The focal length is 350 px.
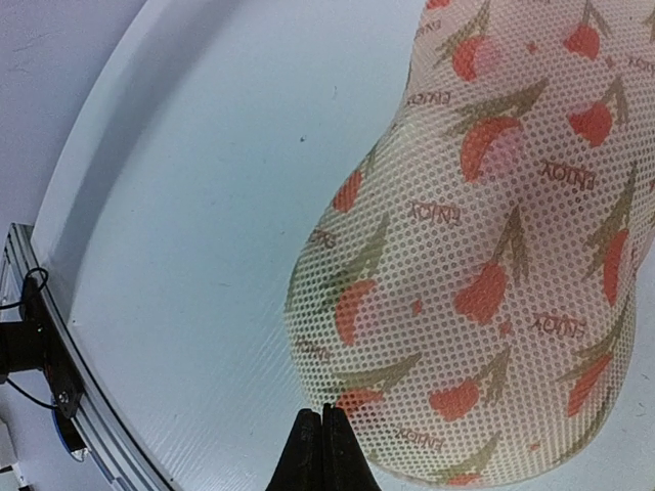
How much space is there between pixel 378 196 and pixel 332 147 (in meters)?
0.093

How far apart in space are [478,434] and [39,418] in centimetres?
58.8

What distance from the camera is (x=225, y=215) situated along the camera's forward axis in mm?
252

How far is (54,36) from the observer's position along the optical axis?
28.7 centimetres

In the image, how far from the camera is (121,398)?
11.65 inches

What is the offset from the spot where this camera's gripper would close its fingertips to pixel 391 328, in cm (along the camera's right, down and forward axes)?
(2.8, -1.8, 4.4)

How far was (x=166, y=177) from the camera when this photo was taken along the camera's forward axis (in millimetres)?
283

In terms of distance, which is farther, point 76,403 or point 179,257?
point 76,403

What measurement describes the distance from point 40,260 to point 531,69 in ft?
1.852

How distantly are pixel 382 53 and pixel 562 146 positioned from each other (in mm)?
151

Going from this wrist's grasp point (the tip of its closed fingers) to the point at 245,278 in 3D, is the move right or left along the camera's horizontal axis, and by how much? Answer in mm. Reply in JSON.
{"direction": "left", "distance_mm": 53}

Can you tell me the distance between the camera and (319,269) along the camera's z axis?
155 mm

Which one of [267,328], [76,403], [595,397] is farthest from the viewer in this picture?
[76,403]

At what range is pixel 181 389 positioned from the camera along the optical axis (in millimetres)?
261

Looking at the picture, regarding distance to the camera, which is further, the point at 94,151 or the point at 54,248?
the point at 54,248

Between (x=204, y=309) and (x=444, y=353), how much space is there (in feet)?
0.616

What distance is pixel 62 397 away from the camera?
30.6cm

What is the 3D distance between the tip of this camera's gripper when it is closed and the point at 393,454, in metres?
0.072

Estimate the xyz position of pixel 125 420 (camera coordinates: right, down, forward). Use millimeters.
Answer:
(-201, 180, 294)

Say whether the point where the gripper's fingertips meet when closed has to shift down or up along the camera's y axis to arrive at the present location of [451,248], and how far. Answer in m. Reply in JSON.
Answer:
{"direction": "up", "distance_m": 0.051}

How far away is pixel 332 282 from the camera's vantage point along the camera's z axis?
0.494ft

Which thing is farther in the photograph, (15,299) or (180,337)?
(15,299)

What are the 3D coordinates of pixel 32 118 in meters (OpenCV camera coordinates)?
(-0.374, -0.167, 0.329)

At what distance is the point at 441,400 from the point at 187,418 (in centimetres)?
22.2

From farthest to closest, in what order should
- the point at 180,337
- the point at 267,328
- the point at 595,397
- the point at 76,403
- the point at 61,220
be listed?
1. the point at 61,220
2. the point at 76,403
3. the point at 180,337
4. the point at 267,328
5. the point at 595,397

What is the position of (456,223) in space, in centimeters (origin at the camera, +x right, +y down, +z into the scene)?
(5.0, -0.8, 12.2)

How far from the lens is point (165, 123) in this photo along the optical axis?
0.291 meters
